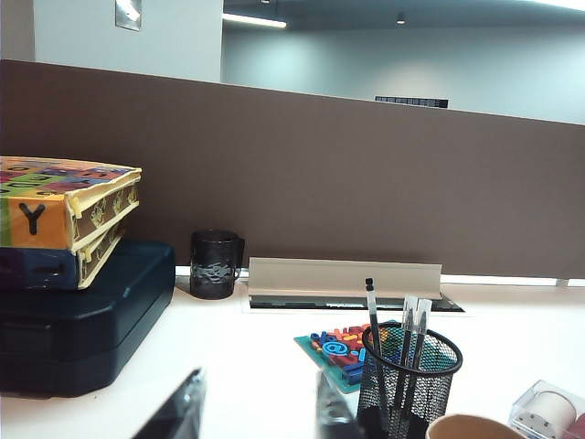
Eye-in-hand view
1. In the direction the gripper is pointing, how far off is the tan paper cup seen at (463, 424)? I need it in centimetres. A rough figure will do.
Around 13 cm
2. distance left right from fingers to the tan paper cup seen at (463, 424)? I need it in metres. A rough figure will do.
0.13 m right
